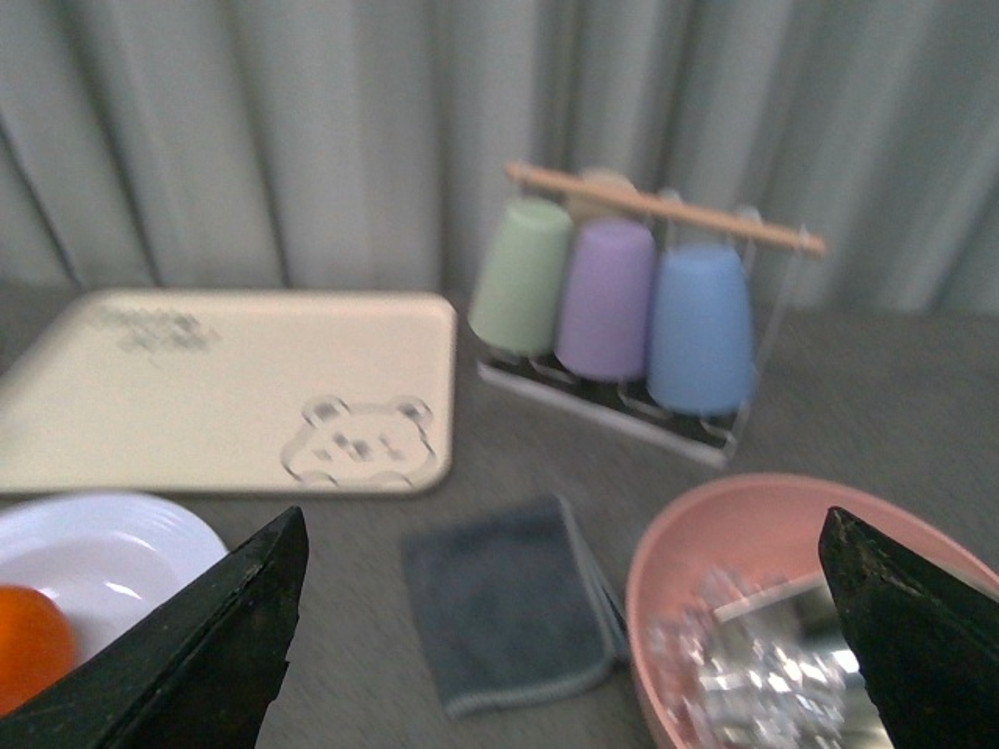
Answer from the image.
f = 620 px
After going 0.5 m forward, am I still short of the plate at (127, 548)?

No

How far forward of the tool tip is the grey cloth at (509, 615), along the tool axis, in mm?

182 mm

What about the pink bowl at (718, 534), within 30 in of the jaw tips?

Yes

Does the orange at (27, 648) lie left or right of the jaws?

Left

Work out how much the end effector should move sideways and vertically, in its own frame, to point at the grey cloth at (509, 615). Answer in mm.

3 mm left; 245 mm down

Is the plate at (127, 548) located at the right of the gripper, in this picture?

No

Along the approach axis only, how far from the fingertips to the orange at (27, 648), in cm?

12.6 cm

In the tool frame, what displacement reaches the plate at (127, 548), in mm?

248 mm left; 221 mm down; 212 mm forward

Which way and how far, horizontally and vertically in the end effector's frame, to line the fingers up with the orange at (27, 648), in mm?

248 mm left; 203 mm down

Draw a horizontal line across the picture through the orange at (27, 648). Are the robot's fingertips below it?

No

